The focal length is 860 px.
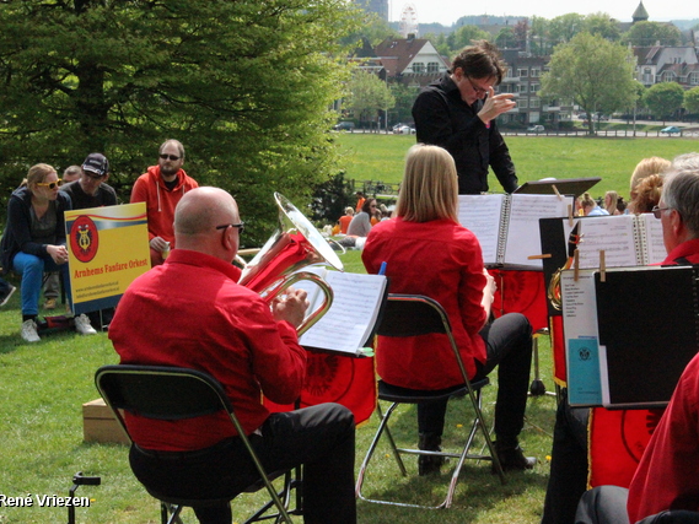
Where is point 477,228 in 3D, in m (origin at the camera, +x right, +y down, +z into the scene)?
(0.78, -0.20, 5.26)

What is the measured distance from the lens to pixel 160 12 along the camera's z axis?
16.4 metres

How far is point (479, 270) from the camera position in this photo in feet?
13.8

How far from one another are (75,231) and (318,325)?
4596 mm

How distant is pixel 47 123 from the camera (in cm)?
1568

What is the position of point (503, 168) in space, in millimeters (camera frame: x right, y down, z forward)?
(1170, -711, 6528)

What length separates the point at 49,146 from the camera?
15.5 m

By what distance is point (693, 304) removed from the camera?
2.77 meters

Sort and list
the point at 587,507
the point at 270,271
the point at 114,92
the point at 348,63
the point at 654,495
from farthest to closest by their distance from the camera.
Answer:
the point at 348,63, the point at 114,92, the point at 270,271, the point at 587,507, the point at 654,495

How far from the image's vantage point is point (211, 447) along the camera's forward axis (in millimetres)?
3118

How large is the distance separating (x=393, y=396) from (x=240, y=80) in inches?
544

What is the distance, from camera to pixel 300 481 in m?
3.70

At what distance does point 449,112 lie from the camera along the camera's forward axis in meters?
6.02

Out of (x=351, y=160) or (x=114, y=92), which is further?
(x=351, y=160)

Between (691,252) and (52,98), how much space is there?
15283 millimetres

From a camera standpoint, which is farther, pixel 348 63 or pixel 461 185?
pixel 348 63

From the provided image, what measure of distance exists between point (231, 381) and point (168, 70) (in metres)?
14.5

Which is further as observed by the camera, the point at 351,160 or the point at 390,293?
the point at 351,160

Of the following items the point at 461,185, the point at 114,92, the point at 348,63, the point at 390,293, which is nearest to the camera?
the point at 390,293

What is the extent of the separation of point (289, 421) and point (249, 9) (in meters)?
14.3

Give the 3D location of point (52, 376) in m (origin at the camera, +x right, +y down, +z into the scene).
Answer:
(-2.35, 0.90, 6.83)

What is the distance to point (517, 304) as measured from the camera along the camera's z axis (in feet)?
18.8

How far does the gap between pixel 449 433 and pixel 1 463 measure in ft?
8.62
